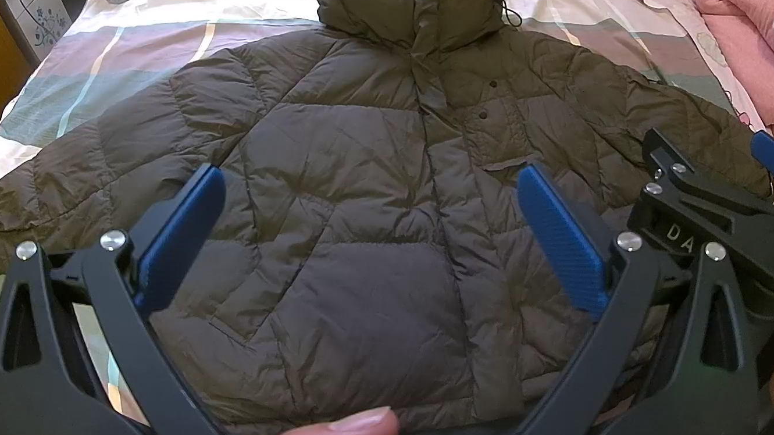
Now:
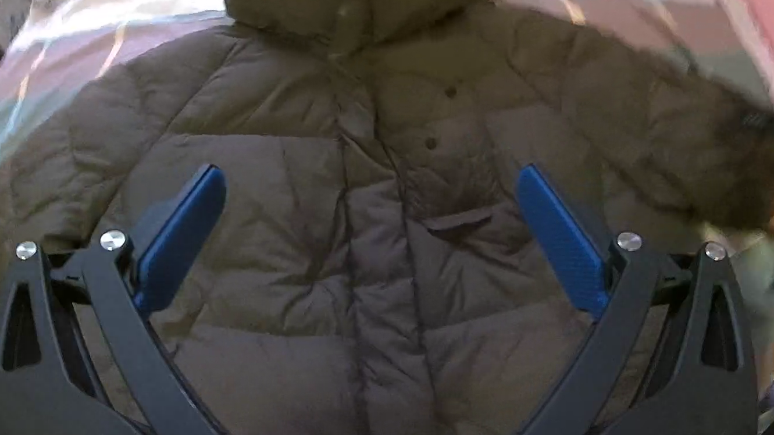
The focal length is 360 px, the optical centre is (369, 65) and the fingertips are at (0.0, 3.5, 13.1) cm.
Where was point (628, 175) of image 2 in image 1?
[614, 144]
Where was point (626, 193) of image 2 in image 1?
[614, 154]
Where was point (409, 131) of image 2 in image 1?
[467, 108]
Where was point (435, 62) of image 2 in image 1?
[482, 64]
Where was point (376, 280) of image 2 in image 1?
[458, 200]
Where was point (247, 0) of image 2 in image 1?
[344, 11]
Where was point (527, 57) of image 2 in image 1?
[542, 66]
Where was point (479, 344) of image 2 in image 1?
[531, 241]
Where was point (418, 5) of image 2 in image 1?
[470, 25]
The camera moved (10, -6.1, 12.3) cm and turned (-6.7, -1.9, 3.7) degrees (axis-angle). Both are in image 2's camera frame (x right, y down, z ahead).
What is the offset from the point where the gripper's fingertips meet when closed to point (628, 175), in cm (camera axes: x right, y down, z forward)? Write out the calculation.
In image 1: (614, 144)
Lens distortion: too large to triangulate
Estimated depth ~ 24.0 cm
Right of the camera ~ 22.3 cm
Down from the camera ~ 9.5 cm
Offset = (right, down, depth) - fingertips = (22.3, 9.5, 24.0) - (0.0, 3.5, 13.1) = (22.3, 6.0, 10.9) cm
Between the fingers? no
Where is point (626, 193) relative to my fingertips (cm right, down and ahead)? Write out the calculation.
In image 1: (614, 154)
Lens distortion: too large to triangulate
Estimated depth ~ 23.3 cm
Right of the camera ~ 21.7 cm
Down from the camera ~ 10.9 cm
Offset = (right, down, depth) - fingertips = (21.7, 10.9, 23.3) - (0.0, 3.5, 13.1) = (21.7, 7.4, 10.2) cm
Between the fingers? no
